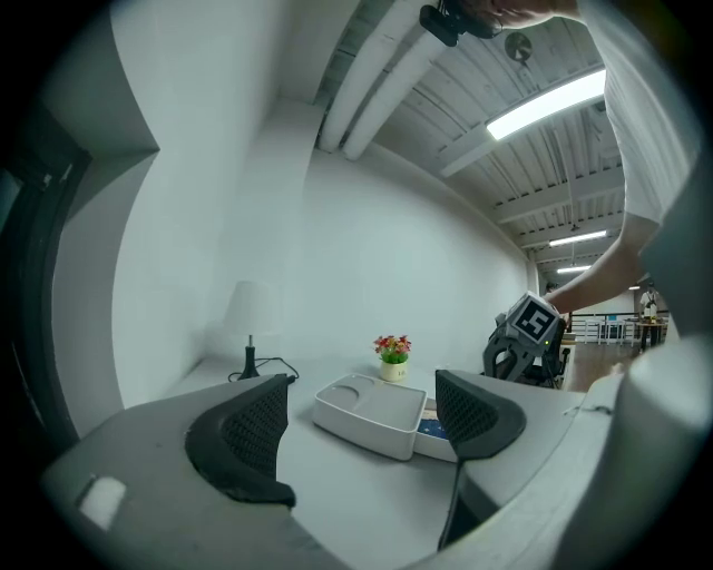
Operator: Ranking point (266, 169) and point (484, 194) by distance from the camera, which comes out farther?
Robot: Point (484, 194).
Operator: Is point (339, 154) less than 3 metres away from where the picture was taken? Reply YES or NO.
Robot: YES.
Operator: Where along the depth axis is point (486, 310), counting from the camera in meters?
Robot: ~2.12 metres.
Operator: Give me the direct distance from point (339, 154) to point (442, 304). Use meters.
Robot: ~1.77 metres.
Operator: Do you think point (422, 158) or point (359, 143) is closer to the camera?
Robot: Point (359, 143).
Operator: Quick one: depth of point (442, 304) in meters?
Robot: ~1.67 metres.
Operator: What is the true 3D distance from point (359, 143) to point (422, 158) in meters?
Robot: ~0.89 metres.
